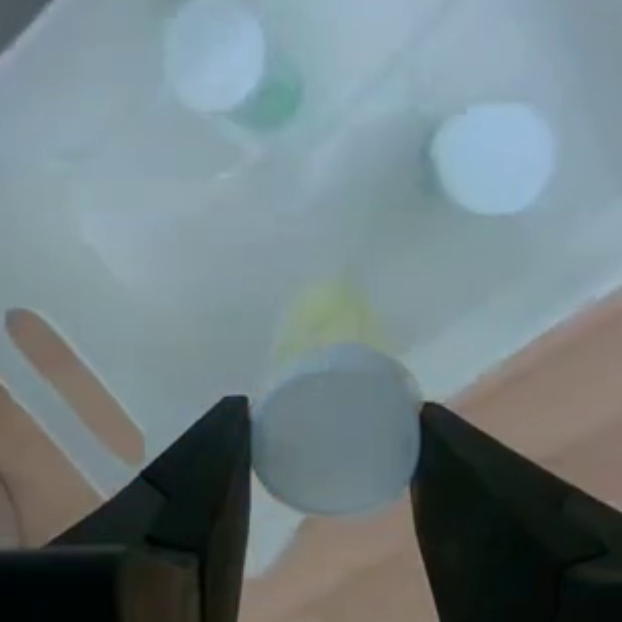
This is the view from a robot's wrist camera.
open gripper how much for the white cap at pixel column 331, row 427, in mm? Roughly is fine.
Answer: 24mm
From where this photo was taken, how far away is the white cap at pixel column 331, row 427?
A) 93mm B) 177mm
Answer: A
